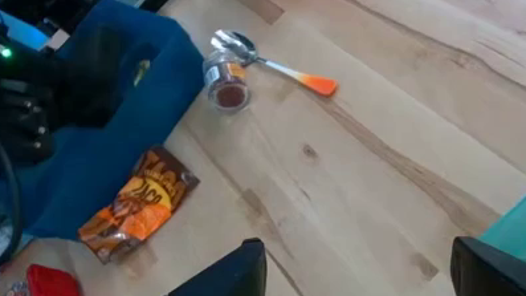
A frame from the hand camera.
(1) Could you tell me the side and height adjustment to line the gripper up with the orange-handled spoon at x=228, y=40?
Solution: 4.5 inches left and 1.7 inches up
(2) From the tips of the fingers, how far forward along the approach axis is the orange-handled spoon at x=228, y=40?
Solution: 15.1 inches
